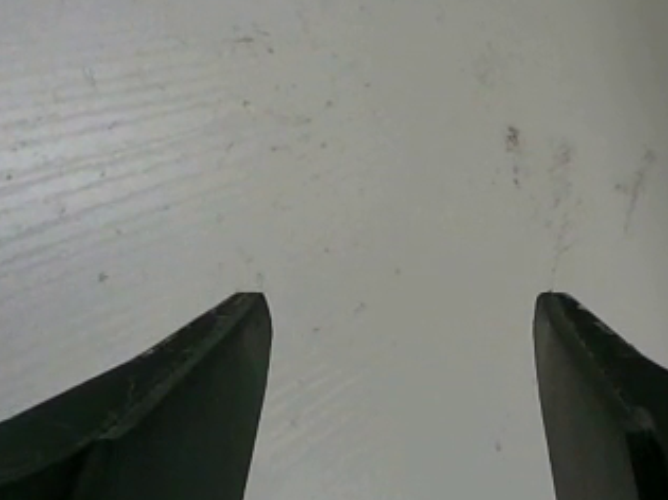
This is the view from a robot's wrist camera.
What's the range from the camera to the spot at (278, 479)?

225 mm

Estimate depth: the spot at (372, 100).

273 mm

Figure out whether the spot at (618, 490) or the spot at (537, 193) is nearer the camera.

the spot at (618, 490)

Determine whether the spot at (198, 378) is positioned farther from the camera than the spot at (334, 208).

no

